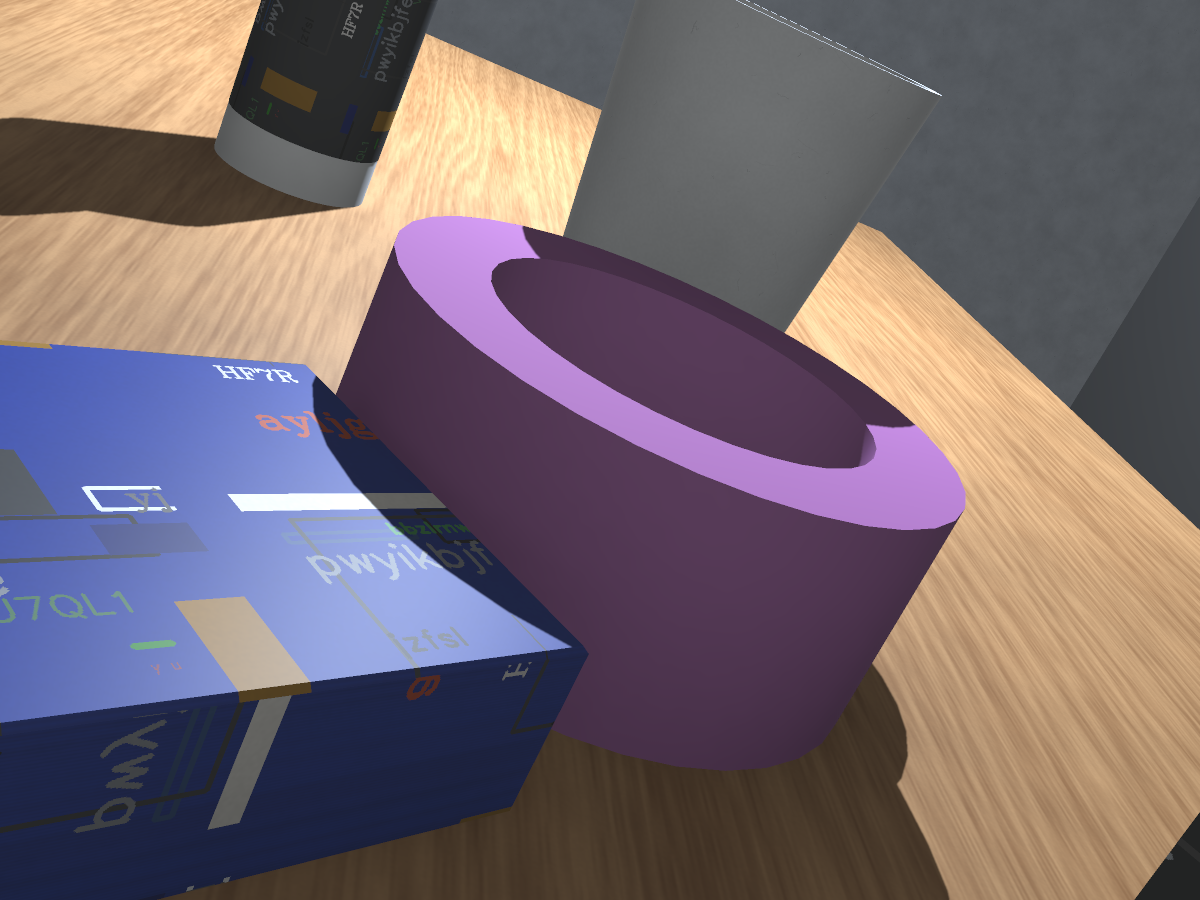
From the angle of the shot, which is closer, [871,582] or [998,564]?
[871,582]

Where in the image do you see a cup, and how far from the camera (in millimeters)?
(740, 151), 293 millimeters

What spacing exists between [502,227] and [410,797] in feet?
0.442

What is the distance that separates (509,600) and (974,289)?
2807 millimetres

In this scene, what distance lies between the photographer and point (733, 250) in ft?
0.998

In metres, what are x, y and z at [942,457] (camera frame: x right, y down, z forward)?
(0.065, 0.001, 0.251)

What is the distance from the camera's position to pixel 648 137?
0.302 m

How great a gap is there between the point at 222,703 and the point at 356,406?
9.3cm

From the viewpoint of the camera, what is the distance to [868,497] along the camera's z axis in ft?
0.689

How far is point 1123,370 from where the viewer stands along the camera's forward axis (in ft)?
3.090

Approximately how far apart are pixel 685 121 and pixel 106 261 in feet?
0.434

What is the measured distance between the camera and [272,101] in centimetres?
38.6

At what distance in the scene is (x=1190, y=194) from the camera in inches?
108.63

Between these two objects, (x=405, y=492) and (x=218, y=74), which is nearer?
(x=405, y=492)

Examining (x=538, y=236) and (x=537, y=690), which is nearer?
(x=537, y=690)

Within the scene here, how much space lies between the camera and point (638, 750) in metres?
0.206

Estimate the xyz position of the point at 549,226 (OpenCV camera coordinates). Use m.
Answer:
(-0.019, -0.085, 0.502)

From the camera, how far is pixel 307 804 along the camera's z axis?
150mm
